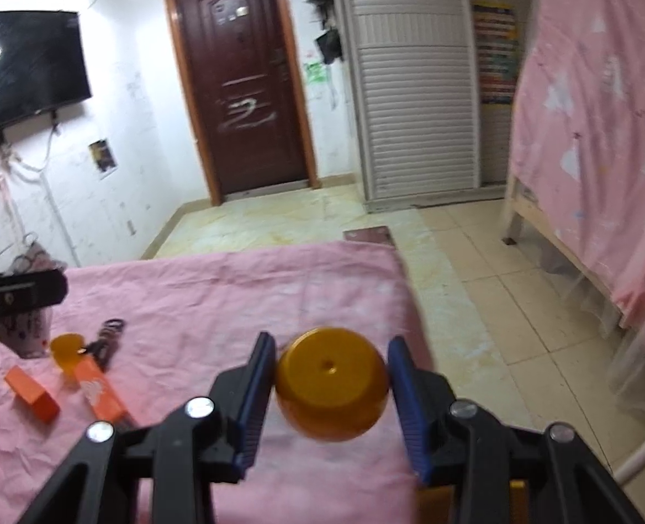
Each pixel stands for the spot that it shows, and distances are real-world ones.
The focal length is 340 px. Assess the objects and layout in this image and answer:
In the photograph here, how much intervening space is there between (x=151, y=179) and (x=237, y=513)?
2.520 m

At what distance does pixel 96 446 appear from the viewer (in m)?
0.057

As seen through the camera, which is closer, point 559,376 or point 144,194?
point 559,376

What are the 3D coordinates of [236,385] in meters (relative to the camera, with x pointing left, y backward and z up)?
(0.025, -0.092, -0.035)

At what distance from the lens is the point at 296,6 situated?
1.910 meters

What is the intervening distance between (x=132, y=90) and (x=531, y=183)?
2555 millimetres

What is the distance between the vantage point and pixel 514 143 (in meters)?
1.347

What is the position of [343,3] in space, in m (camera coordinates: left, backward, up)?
(-0.106, -1.453, 1.403)

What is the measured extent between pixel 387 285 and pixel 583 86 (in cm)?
124.4

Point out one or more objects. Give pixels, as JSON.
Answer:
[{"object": "TV", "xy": [15, 74]}]

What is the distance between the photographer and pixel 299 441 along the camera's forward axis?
18.8 centimetres

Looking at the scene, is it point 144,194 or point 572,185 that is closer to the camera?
point 572,185

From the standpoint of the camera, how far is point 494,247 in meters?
1.621

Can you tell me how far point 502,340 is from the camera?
1.128 metres

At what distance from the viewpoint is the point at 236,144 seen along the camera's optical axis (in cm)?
254.1

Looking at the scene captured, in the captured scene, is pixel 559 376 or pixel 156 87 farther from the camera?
pixel 156 87

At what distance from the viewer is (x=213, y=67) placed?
2213mm

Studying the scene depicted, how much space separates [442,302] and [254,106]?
2010 millimetres
